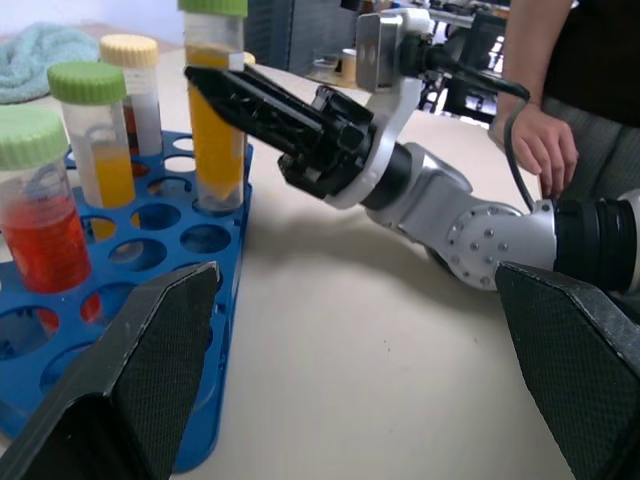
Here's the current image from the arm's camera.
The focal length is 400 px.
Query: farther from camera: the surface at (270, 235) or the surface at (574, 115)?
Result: The surface at (574, 115)
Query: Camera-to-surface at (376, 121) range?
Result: 0.240 meters
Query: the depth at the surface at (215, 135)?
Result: 0.217 meters
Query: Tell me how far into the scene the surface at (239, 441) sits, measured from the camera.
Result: 0.176 meters
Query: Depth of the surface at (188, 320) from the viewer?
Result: 0.081 meters
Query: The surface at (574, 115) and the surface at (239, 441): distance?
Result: 0.723 meters
